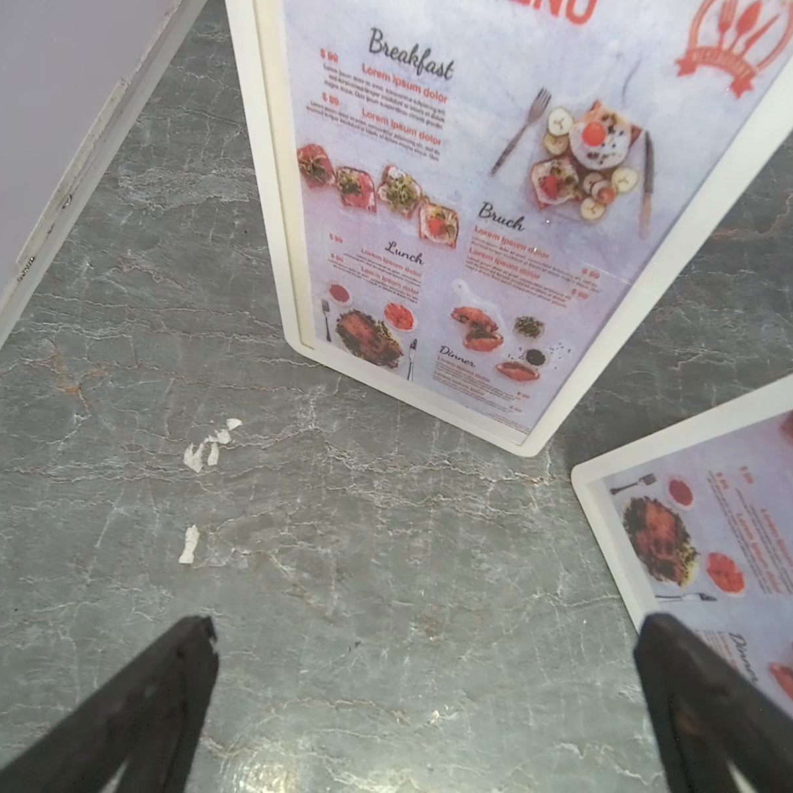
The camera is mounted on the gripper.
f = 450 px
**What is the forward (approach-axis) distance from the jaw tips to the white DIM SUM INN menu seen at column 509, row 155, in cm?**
9.7

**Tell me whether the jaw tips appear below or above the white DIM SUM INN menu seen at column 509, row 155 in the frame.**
below

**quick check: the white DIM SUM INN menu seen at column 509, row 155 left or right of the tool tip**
right

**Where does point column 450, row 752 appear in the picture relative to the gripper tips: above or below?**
below

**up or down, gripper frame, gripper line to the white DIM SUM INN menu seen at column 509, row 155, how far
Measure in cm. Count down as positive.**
-8.7

